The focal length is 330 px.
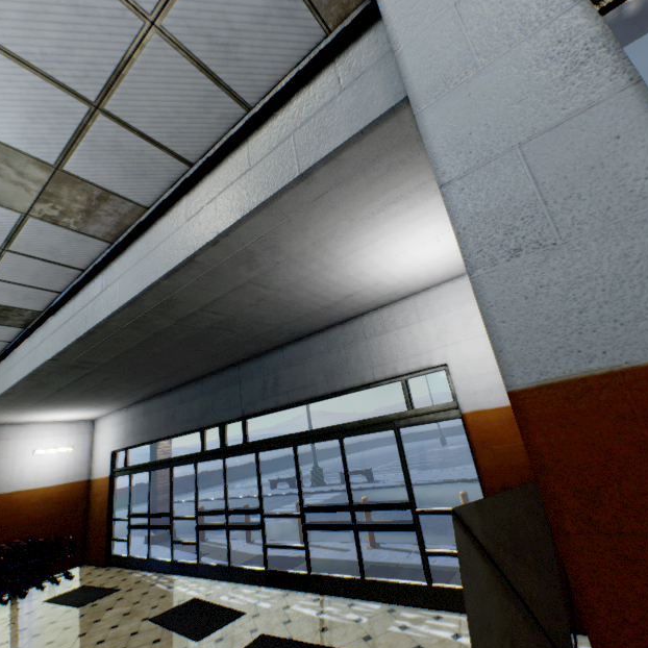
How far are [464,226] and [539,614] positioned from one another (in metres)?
2.47

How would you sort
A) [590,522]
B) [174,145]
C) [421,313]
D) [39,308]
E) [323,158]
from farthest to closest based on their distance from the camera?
[39,308] → [421,313] → [174,145] → [323,158] → [590,522]

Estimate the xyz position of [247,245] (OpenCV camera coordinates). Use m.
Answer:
(-0.72, -0.74, 3.15)

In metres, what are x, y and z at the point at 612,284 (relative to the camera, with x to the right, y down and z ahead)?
(0.92, -0.12, 1.05)

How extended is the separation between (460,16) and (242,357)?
6.02 metres

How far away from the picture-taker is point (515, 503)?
7.20 ft

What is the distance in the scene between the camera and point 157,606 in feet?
18.7

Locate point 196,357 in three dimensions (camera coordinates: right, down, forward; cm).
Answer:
(-237, 63, 623)

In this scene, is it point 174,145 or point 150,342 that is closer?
point 174,145

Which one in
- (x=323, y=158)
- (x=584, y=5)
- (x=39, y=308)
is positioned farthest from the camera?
(x=39, y=308)

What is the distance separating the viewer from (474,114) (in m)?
1.43

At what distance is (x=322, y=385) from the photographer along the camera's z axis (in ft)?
18.6

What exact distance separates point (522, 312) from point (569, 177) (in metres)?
0.50

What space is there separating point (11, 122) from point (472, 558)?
467 centimetres

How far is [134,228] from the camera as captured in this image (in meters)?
3.93

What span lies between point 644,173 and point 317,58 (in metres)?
2.33

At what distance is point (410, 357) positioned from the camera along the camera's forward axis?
4807 millimetres

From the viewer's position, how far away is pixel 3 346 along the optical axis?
22.5 feet

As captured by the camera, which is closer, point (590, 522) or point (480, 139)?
point (590, 522)

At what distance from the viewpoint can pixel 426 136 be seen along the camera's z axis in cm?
156

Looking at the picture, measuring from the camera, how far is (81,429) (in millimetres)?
10488

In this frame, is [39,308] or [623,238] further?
[39,308]

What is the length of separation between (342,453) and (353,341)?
180 cm
